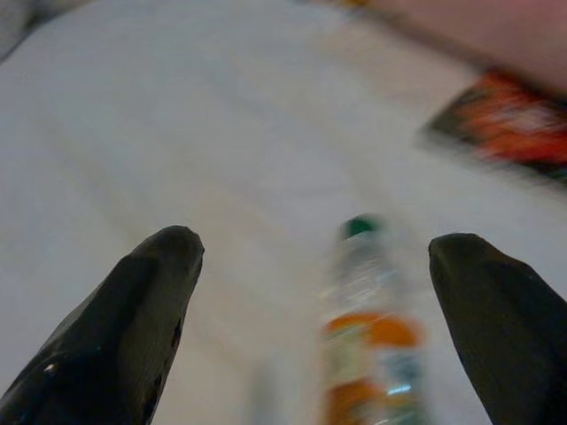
The camera is separated from the point at (405, 109) by 14.5 in.
The camera sees the point at (269, 80) at a depth of 18.0 in.
The point at (245, 217) appears at a camera distance of 12.3 in.
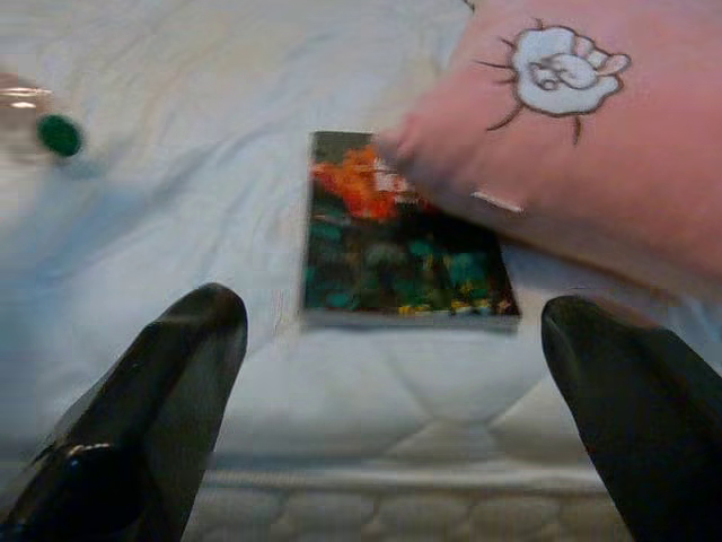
The camera is separated from the point at (411, 213) by 13.9 in.
The camera sees the point at (168, 383) at a depth of 2.6 in.
The point at (345, 495) appears at a camera distance of 12.8 in.
